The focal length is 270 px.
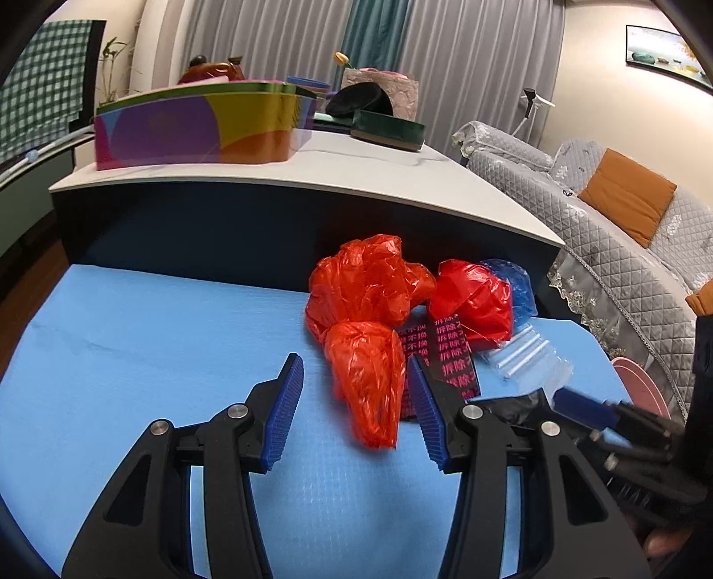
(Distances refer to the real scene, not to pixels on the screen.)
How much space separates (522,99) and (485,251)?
2266 millimetres

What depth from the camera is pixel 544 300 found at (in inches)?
31.10

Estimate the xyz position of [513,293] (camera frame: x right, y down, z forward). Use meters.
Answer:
(0.140, 0.003, 0.218)

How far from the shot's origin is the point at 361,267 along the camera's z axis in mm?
169

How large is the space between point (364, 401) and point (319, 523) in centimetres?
7.5

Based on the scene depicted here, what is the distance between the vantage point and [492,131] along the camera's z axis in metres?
1.295

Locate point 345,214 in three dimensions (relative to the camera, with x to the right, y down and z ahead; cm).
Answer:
(-0.9, -5.7, 20.1)

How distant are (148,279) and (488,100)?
7.674 ft

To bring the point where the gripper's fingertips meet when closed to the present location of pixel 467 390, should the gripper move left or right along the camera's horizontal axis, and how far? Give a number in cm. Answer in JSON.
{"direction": "right", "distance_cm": 6.8}

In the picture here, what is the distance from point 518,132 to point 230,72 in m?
2.189

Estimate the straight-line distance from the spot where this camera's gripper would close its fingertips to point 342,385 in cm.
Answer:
2.1

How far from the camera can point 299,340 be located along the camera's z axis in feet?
0.658

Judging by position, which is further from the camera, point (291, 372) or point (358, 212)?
point (358, 212)

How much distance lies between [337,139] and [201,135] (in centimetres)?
26.6

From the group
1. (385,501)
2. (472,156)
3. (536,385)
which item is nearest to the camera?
(385,501)

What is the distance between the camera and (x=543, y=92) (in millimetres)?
1422

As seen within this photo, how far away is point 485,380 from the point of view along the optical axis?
20.1 cm

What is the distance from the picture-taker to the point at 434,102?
1.604 m

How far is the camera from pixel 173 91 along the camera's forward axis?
149 mm

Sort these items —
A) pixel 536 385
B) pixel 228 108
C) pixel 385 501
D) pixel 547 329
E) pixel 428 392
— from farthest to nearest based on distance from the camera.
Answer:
pixel 547 329
pixel 536 385
pixel 228 108
pixel 385 501
pixel 428 392

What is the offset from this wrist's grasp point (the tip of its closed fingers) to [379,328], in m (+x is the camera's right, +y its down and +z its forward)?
(0.014, -0.011, 0.037)

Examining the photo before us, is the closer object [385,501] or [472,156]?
[385,501]

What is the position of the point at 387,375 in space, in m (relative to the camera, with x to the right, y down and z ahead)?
(0.018, 0.049, 0.151)

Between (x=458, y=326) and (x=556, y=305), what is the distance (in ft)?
2.593

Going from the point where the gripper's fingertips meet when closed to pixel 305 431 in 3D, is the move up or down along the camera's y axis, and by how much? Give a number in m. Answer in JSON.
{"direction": "down", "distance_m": 0.049}

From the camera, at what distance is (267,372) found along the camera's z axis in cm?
17.3
